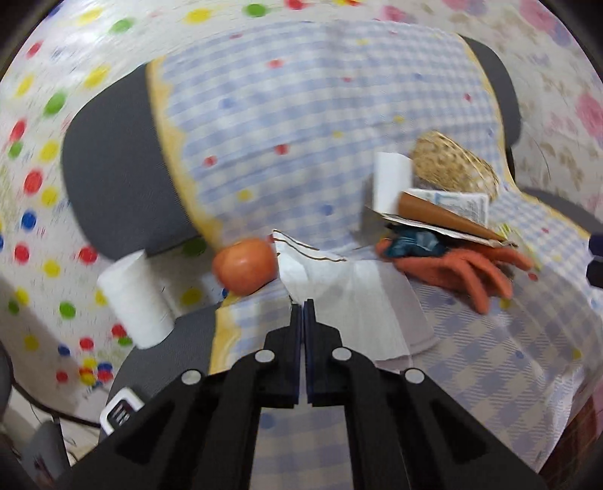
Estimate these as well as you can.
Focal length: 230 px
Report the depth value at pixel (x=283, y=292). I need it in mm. Approximately 266 mm.
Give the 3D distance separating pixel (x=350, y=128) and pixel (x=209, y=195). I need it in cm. I'd say 19.2 cm.
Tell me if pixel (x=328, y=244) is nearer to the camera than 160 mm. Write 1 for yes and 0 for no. 0
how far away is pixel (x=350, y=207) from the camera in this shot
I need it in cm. It's 30.4 cm away.
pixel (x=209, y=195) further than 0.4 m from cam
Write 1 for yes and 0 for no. 0
